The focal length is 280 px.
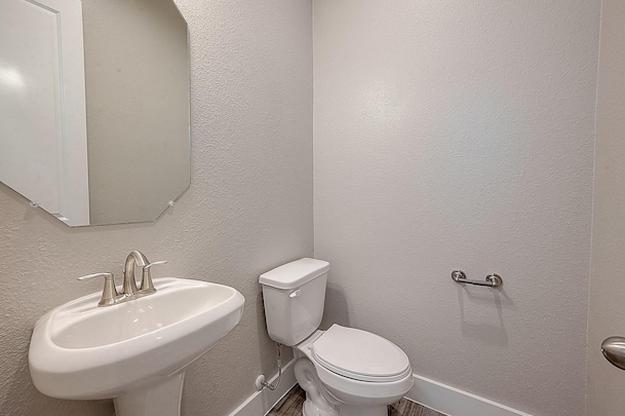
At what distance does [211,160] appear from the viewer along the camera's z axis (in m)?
1.17

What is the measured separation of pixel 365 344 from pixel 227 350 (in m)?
0.65

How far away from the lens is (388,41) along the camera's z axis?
150cm

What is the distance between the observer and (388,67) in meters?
1.50

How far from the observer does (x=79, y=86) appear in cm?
84

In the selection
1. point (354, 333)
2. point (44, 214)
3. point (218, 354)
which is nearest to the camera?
point (44, 214)

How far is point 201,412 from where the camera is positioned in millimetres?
1146

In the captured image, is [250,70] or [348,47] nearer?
[250,70]

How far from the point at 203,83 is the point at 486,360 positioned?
1819mm

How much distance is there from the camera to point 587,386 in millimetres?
1153

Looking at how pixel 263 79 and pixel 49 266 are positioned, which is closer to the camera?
pixel 49 266

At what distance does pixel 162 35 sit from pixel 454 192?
4.65ft

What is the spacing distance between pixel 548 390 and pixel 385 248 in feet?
3.09

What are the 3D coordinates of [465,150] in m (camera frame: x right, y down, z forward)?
(0.75, -0.28, 1.33)

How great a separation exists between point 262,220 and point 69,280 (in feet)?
2.53

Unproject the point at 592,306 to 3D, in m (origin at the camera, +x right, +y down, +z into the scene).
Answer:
(1.14, 0.40, 1.10)

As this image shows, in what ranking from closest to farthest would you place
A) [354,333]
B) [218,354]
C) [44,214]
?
[44,214] < [218,354] < [354,333]

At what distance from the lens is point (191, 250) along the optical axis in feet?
3.63

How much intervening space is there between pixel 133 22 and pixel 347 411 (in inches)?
69.4

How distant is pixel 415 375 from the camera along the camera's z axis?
1528 mm

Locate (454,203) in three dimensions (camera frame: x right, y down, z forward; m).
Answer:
(0.71, -0.02, 1.37)

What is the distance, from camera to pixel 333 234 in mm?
1744
